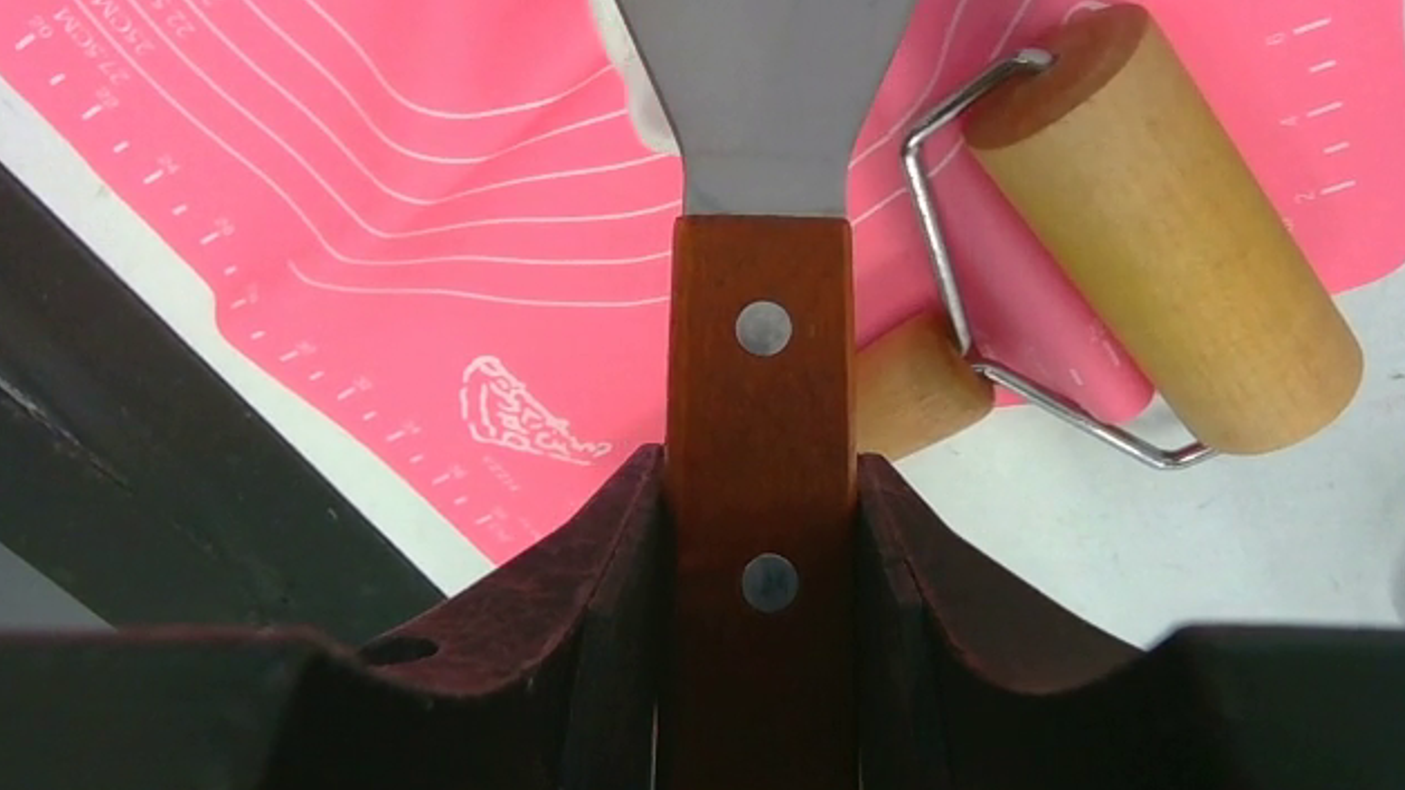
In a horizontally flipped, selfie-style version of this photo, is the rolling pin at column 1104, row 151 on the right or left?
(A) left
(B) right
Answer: (A) left
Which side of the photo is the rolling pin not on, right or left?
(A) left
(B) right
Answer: (A) left
